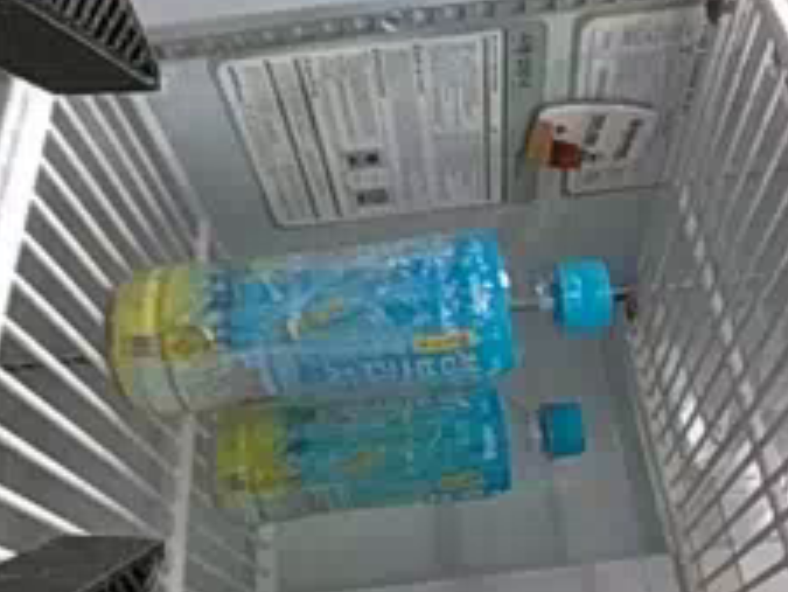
Camera distance of the blue cap seen at column 583, row 281 (cm)? Round it. Answer: 32
5 cm: is the blue cap seen at column 583, row 281 wider than that? Answer: No
